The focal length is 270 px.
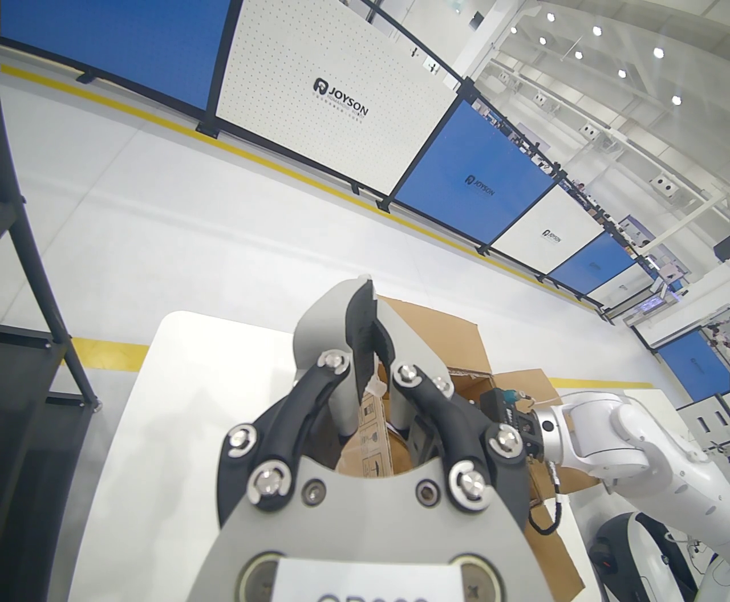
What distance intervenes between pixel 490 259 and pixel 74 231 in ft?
10.981

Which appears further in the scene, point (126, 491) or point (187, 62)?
point (187, 62)

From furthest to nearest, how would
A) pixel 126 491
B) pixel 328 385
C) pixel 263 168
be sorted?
pixel 263 168 → pixel 126 491 → pixel 328 385

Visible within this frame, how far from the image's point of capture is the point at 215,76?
1.614 m

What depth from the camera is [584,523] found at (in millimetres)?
1477

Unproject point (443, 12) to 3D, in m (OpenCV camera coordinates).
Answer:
(0.870, -3.416, 2.968)

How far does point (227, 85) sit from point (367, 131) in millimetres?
971

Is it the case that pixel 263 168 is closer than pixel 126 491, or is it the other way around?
pixel 126 491

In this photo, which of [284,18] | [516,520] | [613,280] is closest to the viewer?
[516,520]

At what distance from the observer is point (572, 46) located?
13.225 feet

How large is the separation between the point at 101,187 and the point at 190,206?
1.265 feet

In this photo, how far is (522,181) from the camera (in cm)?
249.6

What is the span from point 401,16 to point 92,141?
3.454m

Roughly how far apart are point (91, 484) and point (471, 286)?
2570mm

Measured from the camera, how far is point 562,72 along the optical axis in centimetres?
439.1

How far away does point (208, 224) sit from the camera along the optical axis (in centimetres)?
141.1

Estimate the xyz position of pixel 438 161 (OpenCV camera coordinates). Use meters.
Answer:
(0.584, -1.185, 2.277)

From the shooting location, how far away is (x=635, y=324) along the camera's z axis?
441.7cm

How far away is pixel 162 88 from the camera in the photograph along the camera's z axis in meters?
1.621

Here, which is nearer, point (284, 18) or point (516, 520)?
point (516, 520)

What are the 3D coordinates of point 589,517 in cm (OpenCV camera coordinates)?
(135.1, 132.9, 152.6)

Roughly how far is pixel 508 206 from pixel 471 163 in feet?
2.216

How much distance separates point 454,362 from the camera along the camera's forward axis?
0.521m
